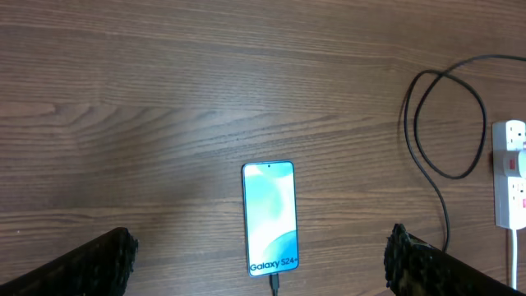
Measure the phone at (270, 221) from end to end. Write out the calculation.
Actual size ≈ 15.7 cm
Opposite edges: (267, 162), (273, 273)
Size in pixels = √((273 − 267)² + (273 − 162)²) = 111 px
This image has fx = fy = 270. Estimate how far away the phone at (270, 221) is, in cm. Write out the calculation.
Depth = focal length × actual size ÷ size in pixels = 270 × 15.7 ÷ 111 = 38.2 cm
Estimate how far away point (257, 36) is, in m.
0.38
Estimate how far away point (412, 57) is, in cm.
46.6
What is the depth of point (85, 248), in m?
0.07
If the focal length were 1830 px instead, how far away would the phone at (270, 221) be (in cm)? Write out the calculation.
Depth = focal length × actual size ÷ size in pixels = 1830 × 15.7 ÷ 111 = 258.8 cm
